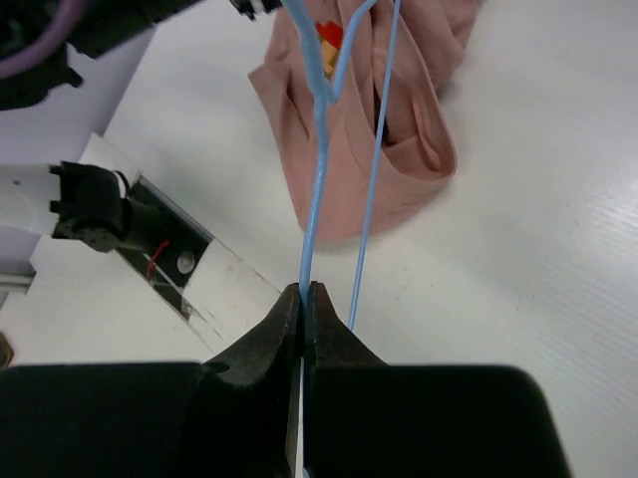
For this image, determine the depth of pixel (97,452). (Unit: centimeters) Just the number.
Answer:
3.0
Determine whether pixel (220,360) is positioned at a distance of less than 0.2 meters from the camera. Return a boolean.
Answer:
true
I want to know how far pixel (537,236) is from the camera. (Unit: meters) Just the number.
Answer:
0.314
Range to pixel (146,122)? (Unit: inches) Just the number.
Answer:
24.5
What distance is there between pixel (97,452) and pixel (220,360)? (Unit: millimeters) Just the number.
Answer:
50
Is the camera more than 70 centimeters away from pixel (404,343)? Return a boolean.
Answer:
false
